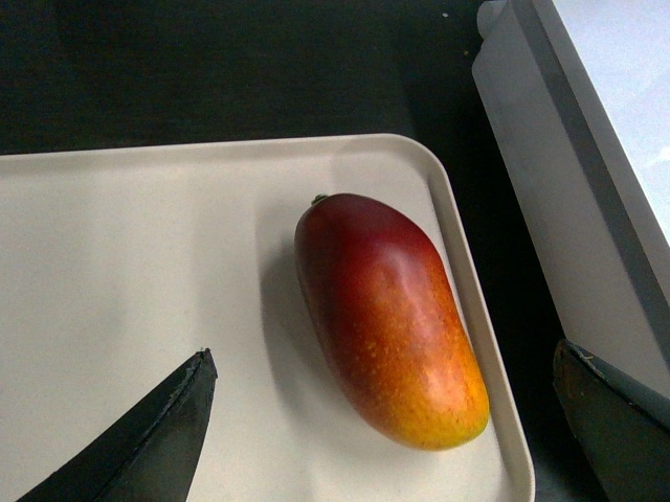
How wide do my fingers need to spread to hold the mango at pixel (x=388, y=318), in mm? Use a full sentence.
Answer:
Width-wise, the mango at pixel (x=388, y=318) comes in at 55 mm.
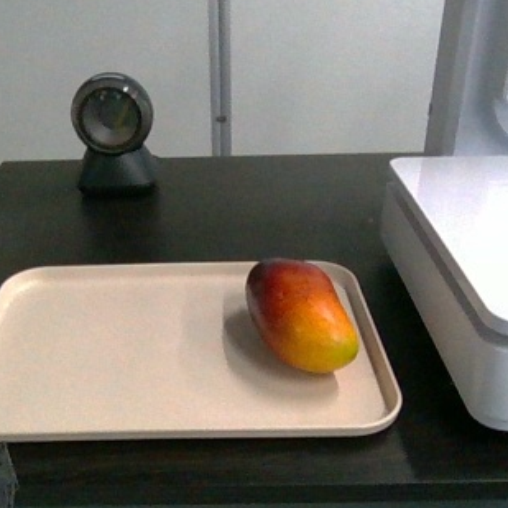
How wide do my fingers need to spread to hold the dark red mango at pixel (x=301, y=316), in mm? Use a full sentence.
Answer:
Width-wise, the dark red mango at pixel (x=301, y=316) comes in at 61 mm.
